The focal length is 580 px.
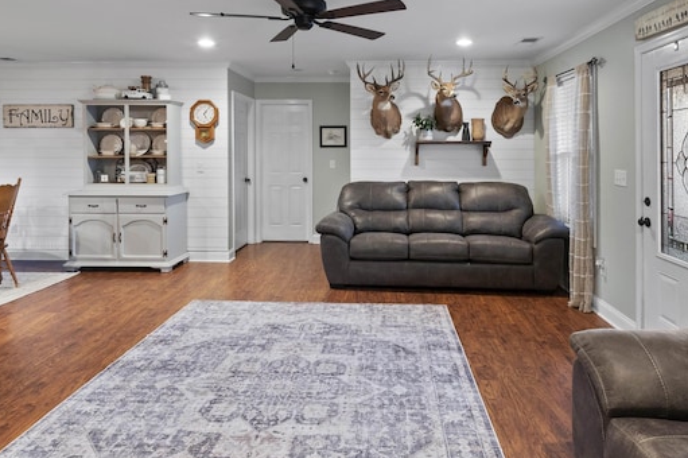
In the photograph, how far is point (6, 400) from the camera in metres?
2.95

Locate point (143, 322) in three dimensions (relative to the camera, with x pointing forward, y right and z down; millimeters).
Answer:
(4416, -1501, 704)

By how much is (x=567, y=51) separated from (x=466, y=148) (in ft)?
5.18

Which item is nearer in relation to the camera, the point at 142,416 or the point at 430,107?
the point at 142,416

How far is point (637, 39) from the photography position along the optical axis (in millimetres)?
3938

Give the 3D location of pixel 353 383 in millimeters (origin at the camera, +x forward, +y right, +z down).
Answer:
(3092, 52, 827)

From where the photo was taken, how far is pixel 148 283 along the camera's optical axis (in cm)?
592

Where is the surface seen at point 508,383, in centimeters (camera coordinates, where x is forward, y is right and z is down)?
(310, 90, 84)

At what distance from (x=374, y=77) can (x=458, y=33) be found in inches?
59.8

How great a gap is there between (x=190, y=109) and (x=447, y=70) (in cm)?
305

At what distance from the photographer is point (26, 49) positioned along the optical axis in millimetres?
6353

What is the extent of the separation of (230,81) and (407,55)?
222 centimetres

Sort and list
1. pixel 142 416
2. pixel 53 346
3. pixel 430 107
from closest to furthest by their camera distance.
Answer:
pixel 142 416 < pixel 53 346 < pixel 430 107

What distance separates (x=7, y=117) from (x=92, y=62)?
128 centimetres

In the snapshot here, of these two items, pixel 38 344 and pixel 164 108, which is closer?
pixel 38 344

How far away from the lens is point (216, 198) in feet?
23.3

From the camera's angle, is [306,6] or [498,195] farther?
[498,195]

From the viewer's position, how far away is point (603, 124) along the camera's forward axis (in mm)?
4522

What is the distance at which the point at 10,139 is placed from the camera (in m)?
7.32

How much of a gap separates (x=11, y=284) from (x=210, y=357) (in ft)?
10.8

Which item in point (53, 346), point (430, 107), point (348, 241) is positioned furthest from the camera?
point (430, 107)

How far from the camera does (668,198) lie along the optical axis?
358 cm

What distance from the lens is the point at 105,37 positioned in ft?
18.7
